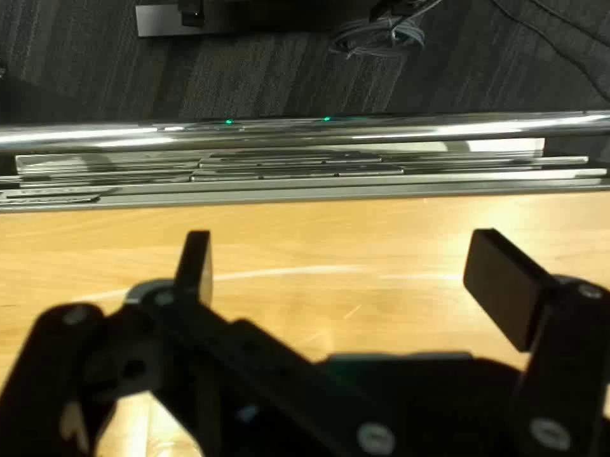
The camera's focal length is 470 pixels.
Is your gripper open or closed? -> Your gripper is open, with its two fingers spread apart.
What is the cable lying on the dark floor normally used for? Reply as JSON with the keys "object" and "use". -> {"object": "cable", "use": "carrying electrical power or data between devices"}
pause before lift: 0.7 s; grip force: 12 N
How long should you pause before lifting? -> You should pause for 0.7 s before lifting.
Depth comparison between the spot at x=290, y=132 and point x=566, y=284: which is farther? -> the spot at x=290, y=132
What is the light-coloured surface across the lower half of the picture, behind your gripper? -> A wooden surface
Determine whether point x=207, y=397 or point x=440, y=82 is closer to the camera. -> point x=207, y=397
